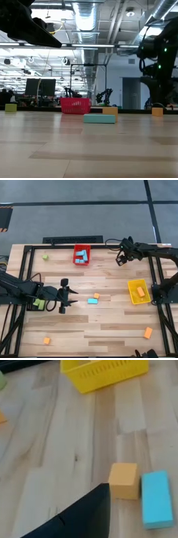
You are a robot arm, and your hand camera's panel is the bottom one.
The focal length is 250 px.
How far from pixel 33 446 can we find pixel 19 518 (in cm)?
12.4

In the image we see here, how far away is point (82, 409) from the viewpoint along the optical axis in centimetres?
43.3

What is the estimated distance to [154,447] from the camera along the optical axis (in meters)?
0.320

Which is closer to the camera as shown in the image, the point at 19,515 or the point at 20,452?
the point at 19,515

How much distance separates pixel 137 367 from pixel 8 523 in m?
0.305

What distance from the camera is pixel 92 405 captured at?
42.8 centimetres

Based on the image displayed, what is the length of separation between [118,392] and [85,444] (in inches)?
4.67

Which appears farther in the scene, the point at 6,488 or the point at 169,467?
the point at 6,488

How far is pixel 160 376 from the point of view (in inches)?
16.48

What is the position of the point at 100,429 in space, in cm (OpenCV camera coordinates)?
(1.9, -2.9, 38.1)

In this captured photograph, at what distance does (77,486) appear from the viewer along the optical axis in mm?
325

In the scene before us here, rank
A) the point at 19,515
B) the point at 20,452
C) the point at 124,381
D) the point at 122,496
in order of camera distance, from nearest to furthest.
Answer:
the point at 122,496 < the point at 19,515 < the point at 20,452 < the point at 124,381

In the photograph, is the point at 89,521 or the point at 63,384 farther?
the point at 63,384

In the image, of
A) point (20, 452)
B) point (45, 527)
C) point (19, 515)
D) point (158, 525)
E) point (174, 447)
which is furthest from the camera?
point (20, 452)

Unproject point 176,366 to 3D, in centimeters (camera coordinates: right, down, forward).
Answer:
(15.1, -14.2, 41.9)

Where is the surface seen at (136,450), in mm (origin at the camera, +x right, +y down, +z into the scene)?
(63, 2, 327)

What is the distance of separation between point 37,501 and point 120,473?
120mm

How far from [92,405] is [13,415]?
0.157 metres

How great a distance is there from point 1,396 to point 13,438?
158 mm

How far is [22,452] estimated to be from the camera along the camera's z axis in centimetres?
41.1

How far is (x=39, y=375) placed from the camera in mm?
570

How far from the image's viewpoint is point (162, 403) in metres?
0.371

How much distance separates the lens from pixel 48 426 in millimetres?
433
